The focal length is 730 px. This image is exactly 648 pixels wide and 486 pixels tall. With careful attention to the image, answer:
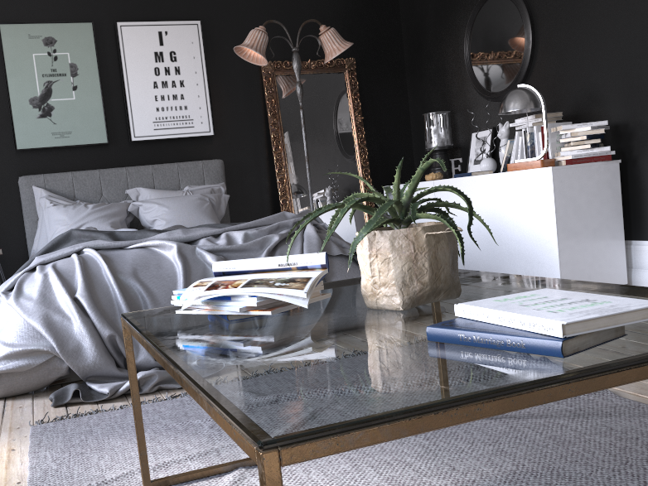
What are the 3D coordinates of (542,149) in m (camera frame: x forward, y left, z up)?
(5.34, -1.56, 0.67)

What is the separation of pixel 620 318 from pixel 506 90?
5165 mm

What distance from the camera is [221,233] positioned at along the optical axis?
15.0 ft

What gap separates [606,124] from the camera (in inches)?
196

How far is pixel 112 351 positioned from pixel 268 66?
4.05 m

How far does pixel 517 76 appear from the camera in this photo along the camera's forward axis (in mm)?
5925

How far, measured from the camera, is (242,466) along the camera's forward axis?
235 centimetres

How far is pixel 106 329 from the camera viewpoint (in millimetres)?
3681

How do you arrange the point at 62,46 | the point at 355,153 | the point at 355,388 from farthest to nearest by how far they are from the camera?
1. the point at 355,153
2. the point at 62,46
3. the point at 355,388

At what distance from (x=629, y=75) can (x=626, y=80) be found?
41 mm

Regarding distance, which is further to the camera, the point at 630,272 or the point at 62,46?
the point at 62,46

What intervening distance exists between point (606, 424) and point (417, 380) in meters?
1.61

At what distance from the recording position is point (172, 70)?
671 cm

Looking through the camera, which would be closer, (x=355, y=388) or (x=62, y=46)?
(x=355, y=388)

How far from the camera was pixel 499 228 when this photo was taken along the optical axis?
212 inches

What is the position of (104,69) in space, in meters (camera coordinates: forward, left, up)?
(6.53, 1.95, 1.54)

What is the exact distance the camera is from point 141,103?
21.7 feet

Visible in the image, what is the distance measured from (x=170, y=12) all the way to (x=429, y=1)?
244 cm

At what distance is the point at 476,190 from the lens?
560cm

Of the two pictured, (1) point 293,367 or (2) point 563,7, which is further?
(2) point 563,7

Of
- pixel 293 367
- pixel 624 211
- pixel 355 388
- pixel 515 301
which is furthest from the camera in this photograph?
pixel 624 211

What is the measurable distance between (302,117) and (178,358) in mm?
5263

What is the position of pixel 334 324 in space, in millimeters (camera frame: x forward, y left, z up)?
(1641, -23, -184)
